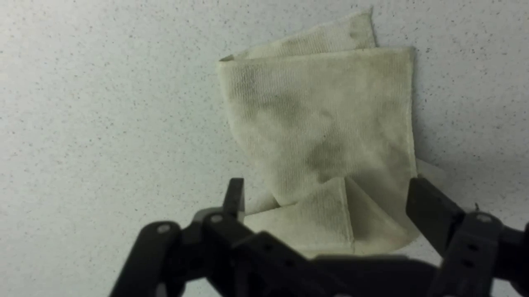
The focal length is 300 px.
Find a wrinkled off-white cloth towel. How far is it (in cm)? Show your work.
Position in the image: (316, 87)
Opposite edges: (246, 154), (411, 125)
Size in pixels = sqrt((411 - 246)**2 + (154 - 125)**2) = 168 px
Actual size ~ 14.6 cm
Depth = focal length * actual size / size in pixels = 300 * 14.6 / 168 = 26.1 cm
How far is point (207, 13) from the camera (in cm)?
24.4
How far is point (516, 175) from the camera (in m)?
0.271
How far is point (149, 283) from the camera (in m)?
0.084
